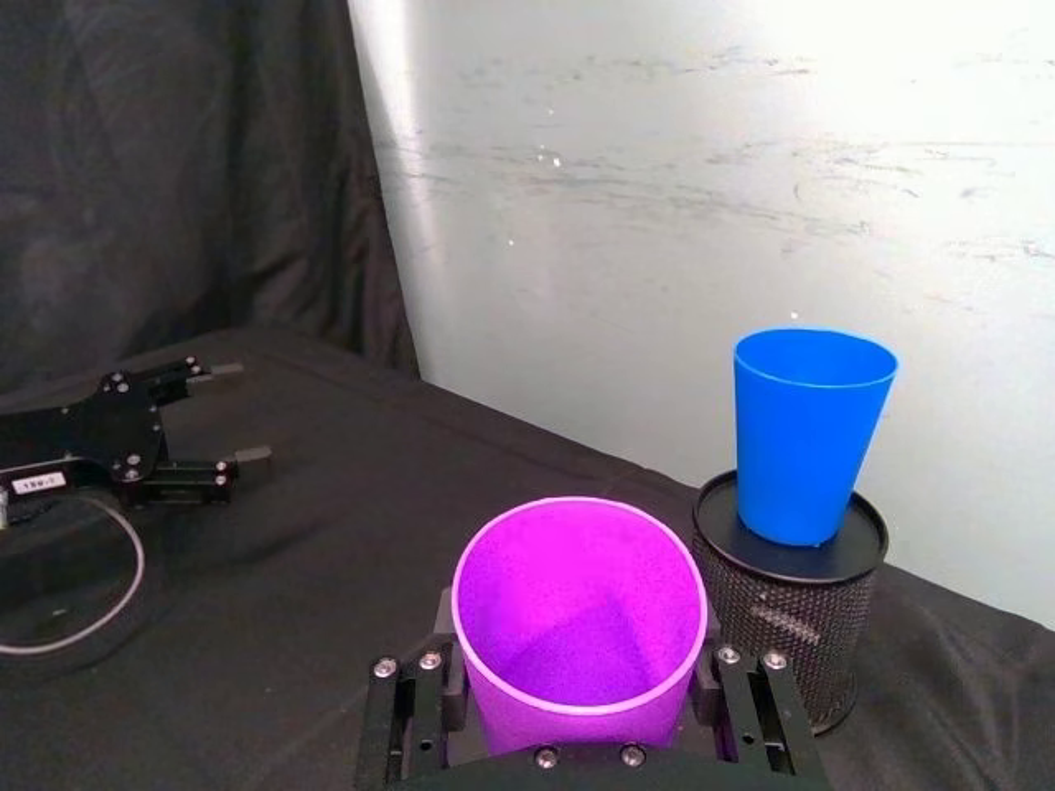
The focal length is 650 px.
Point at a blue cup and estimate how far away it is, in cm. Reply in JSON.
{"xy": [782, 386], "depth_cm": 24.8}
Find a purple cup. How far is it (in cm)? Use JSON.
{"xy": [581, 600], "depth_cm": 16.9}
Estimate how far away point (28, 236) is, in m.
0.70
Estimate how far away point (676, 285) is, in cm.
77.6
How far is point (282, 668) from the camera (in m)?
0.35
